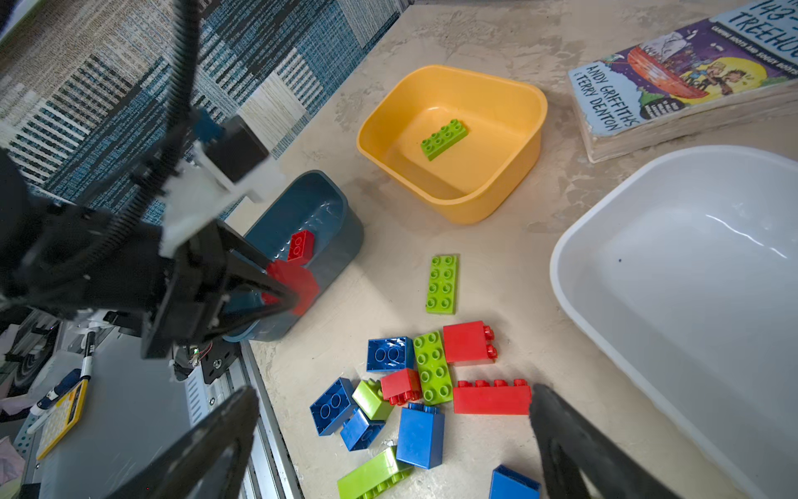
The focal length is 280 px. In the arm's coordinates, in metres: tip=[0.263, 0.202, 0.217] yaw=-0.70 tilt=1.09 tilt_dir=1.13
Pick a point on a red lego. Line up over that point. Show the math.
Red lego: pixel (469, 350)
Spot straight below the gripper: (499, 428)
Offset right in the image ≈ -0.011 m
Offset up in the image ≈ 0.058 m
Image right, in the arm's axes = (cos(yaw), sin(yaw)) = (cos(-0.70), sin(-0.70)) = (0.765, -0.644)
Image up, in the arm's axes = (-sin(yaw), cos(yaw)) = (0.644, 0.765)
Move = offset right * image right + offset up * image up = -0.011 * (0.765, -0.644) + 0.058 * (0.644, 0.765) = (0.029, 0.051) m
Target = tip + move = (0.263, 0.202) + (0.029, 0.051) = (0.292, 0.253) m
Length of the move = sqrt(0.029^2 + 0.051^2) = 0.059 m
Lined up before the move (within 0.02 m)? 0.059 >= 0.02, so no
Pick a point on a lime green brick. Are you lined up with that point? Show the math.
Lime green brick: pixel (428, 345)
Spot straight below the gripper: (499, 428)
Offset right in the image ≈ -0.057 m
Offset up in the image ≈ 0.071 m
Image right, in the arm's axes = (cos(yaw), sin(yaw)) = (cos(-0.70), sin(-0.70)) = (0.765, -0.644)
Image up, in the arm's axes = (-sin(yaw), cos(yaw)) = (0.644, 0.765)
Move = offset right * image right + offset up * image up = -0.057 * (0.765, -0.644) + 0.071 * (0.644, 0.765) = (0.002, 0.091) m
Target = tip + move = (0.263, 0.202) + (0.002, 0.091) = (0.265, 0.293) m
Length of the move = sqrt(0.002^2 + 0.091^2) = 0.091 m
Lined up (within 0.02 m)? 0.091 >= 0.02, so no
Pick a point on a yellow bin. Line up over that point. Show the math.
Yellow bin: pixel (466, 181)
Spot straight below the gripper: (499, 428)
Offset right in the image ≈ 0.010 m (measured parallel to the ground, though from here the point appears left of the landing spot)
Offset up in the image ≈ 0.270 m
Image right, in the arm's axes = (cos(yaw), sin(yaw)) = (cos(-0.70), sin(-0.70)) = (0.765, -0.644)
Image up, in the arm's axes = (-sin(yaw), cos(yaw)) = (0.644, 0.765)
Move = offset right * image right + offset up * image up = 0.010 * (0.765, -0.644) + 0.270 * (0.644, 0.765) = (0.182, 0.200) m
Target = tip + move = (0.263, 0.202) + (0.182, 0.200) = (0.445, 0.402) m
Length of the move = sqrt(0.182^2 + 0.200^2) = 0.270 m
Lined up before the move (within 0.02 m)? 0.270 >= 0.02, so no
